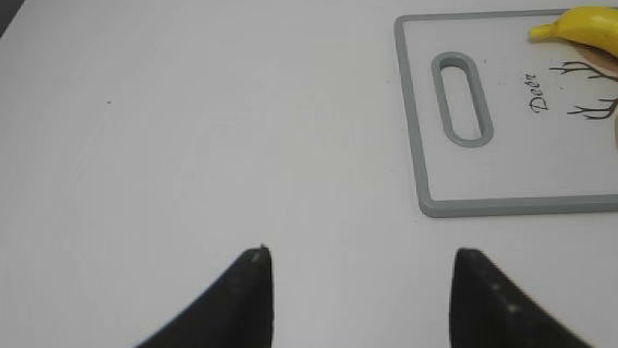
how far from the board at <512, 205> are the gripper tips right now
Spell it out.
eleven inches

